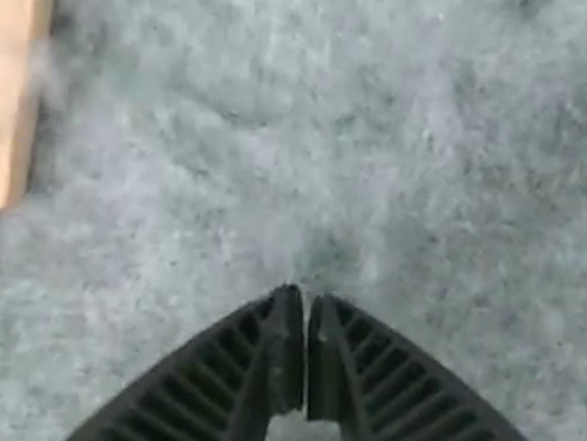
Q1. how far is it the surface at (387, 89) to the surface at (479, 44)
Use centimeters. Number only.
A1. 1.8

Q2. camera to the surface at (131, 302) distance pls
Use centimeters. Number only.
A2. 13.6

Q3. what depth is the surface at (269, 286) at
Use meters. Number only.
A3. 0.136

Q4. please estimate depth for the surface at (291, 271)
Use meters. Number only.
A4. 0.136

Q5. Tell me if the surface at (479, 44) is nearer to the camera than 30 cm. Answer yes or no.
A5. yes

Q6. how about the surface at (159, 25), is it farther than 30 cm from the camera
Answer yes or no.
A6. no

